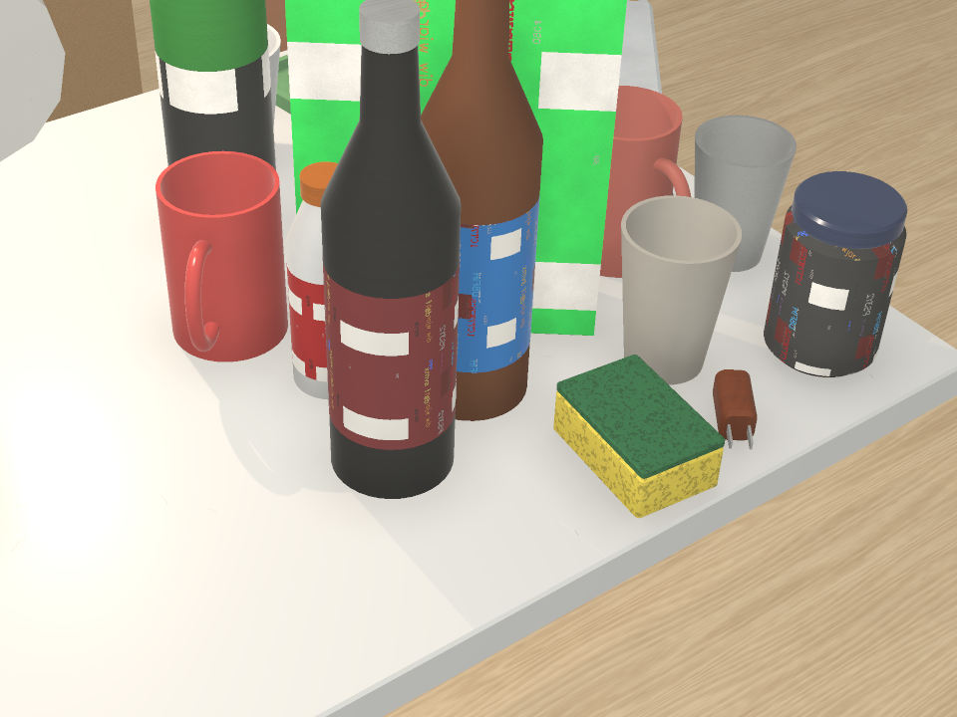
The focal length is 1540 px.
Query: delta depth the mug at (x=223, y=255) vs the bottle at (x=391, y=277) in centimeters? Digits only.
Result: 14.5
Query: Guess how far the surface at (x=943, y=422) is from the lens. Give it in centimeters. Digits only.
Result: 236.2
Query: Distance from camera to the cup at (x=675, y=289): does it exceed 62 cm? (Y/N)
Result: Y
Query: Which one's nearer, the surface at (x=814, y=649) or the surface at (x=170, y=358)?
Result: surface at (x=170, y=358)
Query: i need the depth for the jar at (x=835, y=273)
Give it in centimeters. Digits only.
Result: 96.3
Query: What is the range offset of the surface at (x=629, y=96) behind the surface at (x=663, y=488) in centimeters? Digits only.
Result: 18.5
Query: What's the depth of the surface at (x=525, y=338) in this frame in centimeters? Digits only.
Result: 96.2
